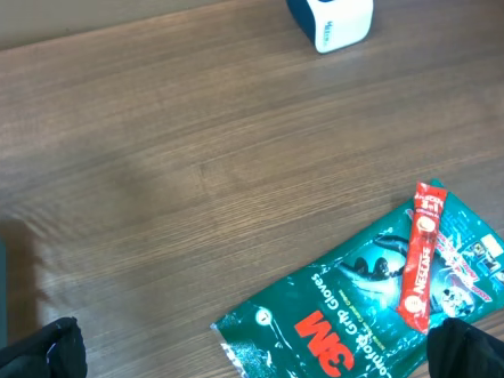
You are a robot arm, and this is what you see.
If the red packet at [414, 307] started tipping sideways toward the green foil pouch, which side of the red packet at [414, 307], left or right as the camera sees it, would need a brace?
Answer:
left
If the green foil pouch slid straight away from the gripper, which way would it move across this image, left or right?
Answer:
right
